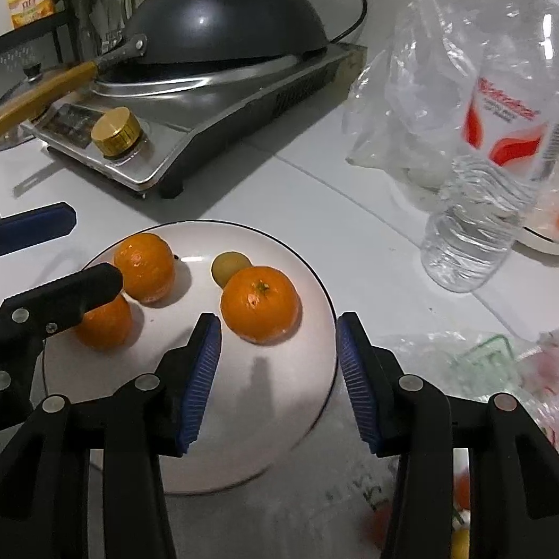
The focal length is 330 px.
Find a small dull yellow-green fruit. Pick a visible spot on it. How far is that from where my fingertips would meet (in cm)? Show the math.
Where the fingertips would meet: pixel (280, 324), depth ≈ 12.9 cm
Small dull yellow-green fruit: pixel (228, 264), depth ≈ 20.4 cm
Forward = object depth - fingertip depth = 20.4 - 12.9 = 7.5 cm
Right of the fingertips ≈ -3.2 cm
Down from the fingertips ≈ -1.8 cm
Straight-line distance = sqrt(forward^2 + right^2 + down^2) = sqrt(7.5^2 + (-3.2)^2 + (-1.8)^2) = 8.4 cm
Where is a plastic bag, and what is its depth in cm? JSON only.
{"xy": [407, 101], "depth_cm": 23.3}
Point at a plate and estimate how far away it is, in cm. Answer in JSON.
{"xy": [269, 394], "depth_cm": 16.7}
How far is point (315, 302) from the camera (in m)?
0.187
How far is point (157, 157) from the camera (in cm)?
22.4
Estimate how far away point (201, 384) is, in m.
0.088
